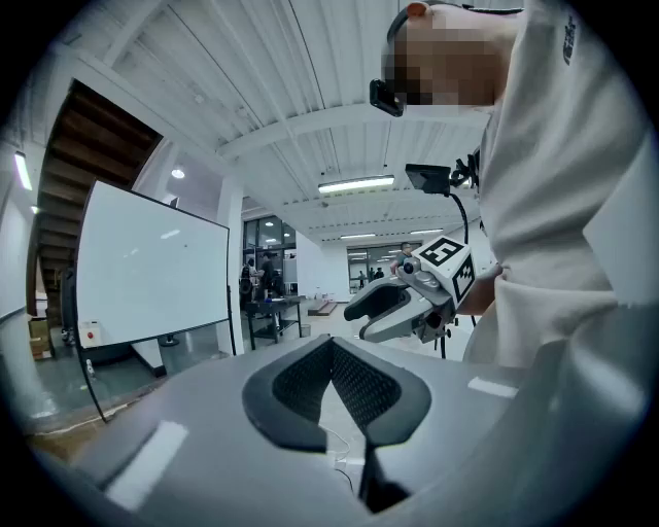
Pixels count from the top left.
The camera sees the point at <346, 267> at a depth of 486 centimetres.
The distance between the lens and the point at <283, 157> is 196 centimetres.
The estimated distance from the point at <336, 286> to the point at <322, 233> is 172 centimetres.
